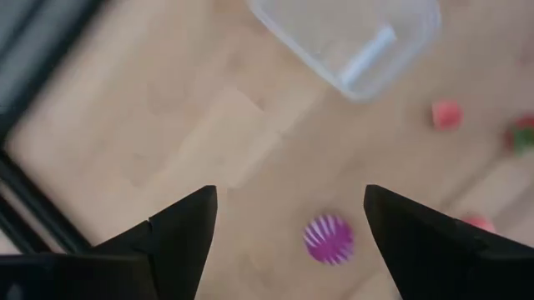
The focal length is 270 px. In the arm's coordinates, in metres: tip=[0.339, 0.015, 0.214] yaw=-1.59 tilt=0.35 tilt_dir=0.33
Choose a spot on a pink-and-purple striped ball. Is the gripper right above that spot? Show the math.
Pink-and-purple striped ball: pixel (329, 237)
Going straight down, the gripper lands at: (300, 163)
Error right in the image ≈ 0.034 m
Error up in the image ≈ -0.083 m
Image right, in the arm's axes = (cos(yaw), sin(yaw)) = (cos(-1.59), sin(-1.59)) = (-0.019, -1.000)
Image up, in the arm's axes = (-sin(yaw), cos(yaw)) = (1.000, -0.019)
Move = error right × image right + error up × image up = 0.034 × (-0.019, -1.000) + (-0.083) × (1.000, -0.019) = (-0.084, -0.032) m
Target = tip + move = (0.339, 0.015) + (-0.084, -0.032) = (0.255, -0.017) m
Length of the move = √((-0.084)² + (-0.032)²) = 0.090 m
Lined up (within 0.02 m)? 0.090 ≥ 0.02, so no
